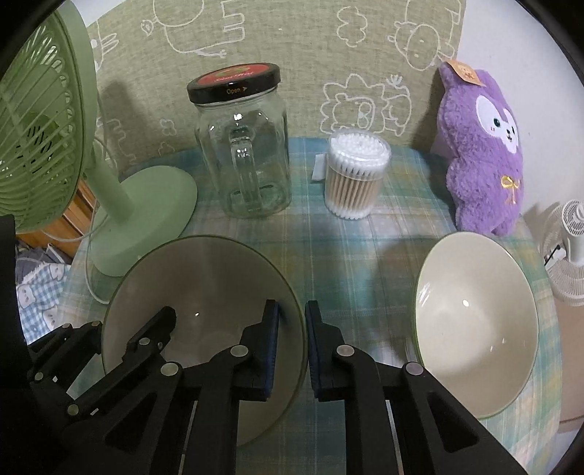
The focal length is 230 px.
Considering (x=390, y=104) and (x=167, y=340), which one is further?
(x=390, y=104)

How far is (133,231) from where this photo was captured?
203mm

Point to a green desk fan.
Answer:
(43, 146)

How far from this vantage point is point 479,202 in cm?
17.4

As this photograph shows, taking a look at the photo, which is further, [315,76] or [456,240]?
[315,76]

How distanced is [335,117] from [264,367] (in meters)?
0.290

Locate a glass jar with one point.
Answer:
(240, 146)

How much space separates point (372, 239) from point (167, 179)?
248 millimetres

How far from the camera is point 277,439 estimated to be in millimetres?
120

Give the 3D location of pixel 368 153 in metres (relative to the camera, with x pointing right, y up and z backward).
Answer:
(0.065, 0.080, -0.166)

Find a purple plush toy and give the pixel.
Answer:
[481,153]

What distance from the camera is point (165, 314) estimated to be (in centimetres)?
13.4

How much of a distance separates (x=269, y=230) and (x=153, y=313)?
13.0cm

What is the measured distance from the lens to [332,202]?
0.216m

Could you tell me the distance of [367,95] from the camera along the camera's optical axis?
221 mm

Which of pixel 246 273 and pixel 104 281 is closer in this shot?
pixel 246 273

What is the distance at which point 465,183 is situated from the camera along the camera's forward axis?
179 mm

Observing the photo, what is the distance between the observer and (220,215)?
0.232m

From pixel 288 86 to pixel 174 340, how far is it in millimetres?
289

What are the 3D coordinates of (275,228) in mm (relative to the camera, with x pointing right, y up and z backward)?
(-14, 21, -218)
